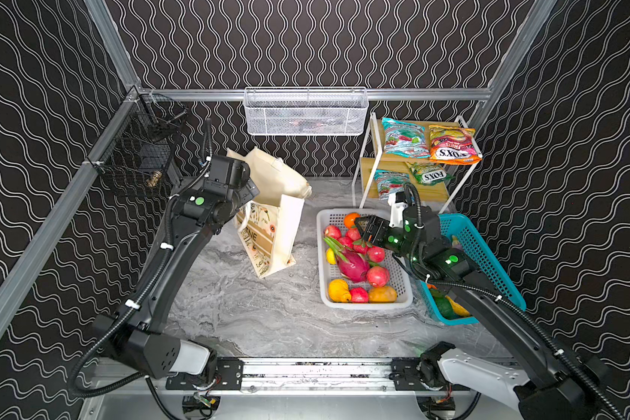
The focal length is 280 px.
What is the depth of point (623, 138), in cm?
55.6
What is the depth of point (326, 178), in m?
1.261
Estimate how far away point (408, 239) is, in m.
0.581
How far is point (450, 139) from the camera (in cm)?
81.0
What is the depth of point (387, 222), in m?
0.664
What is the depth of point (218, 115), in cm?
103.9
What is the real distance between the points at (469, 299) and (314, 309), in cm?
48.5
